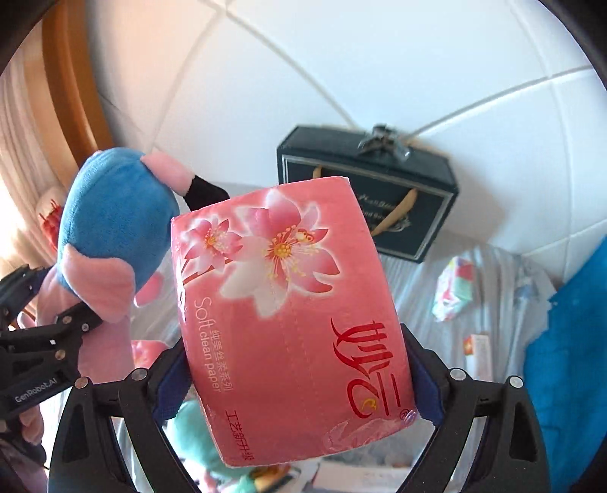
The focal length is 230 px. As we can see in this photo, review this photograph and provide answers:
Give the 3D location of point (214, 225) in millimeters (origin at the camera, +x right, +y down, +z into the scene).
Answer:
(-40, -16, 104)

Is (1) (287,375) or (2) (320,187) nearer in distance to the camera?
(1) (287,375)

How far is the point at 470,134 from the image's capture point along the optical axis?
0.948ft

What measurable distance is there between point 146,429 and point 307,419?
6.2 centimetres

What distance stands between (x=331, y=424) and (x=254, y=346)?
4.6 centimetres

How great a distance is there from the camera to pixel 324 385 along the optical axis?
0.273 feet

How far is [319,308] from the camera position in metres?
0.09

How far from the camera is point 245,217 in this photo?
105mm

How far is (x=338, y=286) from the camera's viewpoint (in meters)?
0.10

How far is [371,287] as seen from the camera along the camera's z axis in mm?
95

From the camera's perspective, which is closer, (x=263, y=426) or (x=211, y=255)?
(x=263, y=426)

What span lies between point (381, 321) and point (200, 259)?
8.3 centimetres

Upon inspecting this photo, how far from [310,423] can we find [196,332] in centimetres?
6.1

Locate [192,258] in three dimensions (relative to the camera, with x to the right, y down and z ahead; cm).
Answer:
(-5.0, 0.0, 10.0)

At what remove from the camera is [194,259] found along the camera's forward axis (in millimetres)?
100

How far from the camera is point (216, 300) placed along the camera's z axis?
0.309 feet

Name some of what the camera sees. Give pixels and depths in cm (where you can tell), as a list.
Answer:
- dark box (413, 197)
- white tiled wall (341, 75)
- pink tissue pack (288, 303): 9.3 cm
